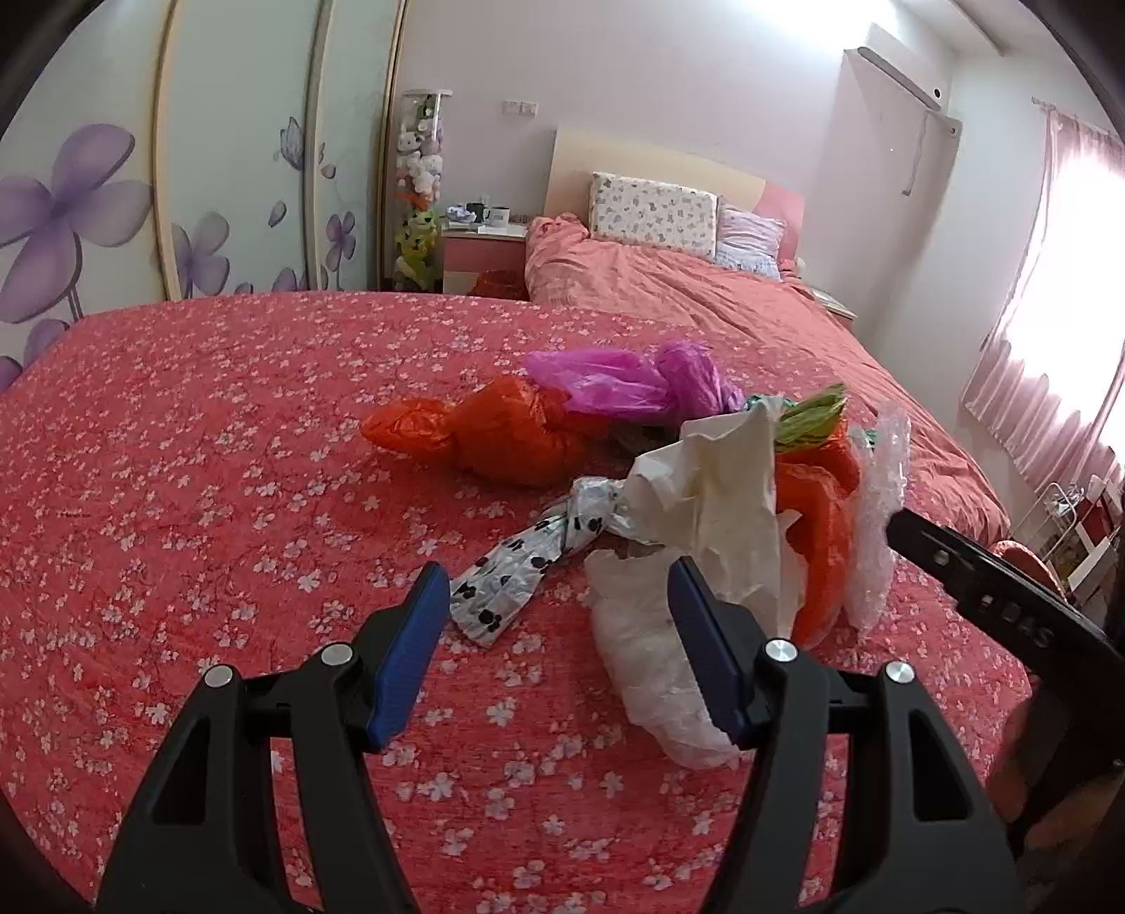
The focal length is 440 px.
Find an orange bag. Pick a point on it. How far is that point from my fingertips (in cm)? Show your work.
Where the fingertips would meet: at (560, 572), depth ≈ 13.1 cm
Orange bag: at (513, 429), depth ≈ 22.5 cm
Ahead = object depth - fingertip depth = 22.5 - 13.1 = 9.4 cm
Right of the fingertips ≈ -2.4 cm
Down from the fingertips ≈ -5.0 cm
Straight-line distance = sqrt(ahead^2 + right^2 + down^2) = sqrt(9.4^2 + (-2.4)^2 + (-5.0)^2) = 10.9 cm
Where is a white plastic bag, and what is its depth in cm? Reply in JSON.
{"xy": [884, 467], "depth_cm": 17.4}
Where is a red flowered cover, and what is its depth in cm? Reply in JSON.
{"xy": [197, 505], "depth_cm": 19.0}
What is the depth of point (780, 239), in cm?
211.3
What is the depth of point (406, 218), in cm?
193.5
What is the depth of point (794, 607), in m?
0.16
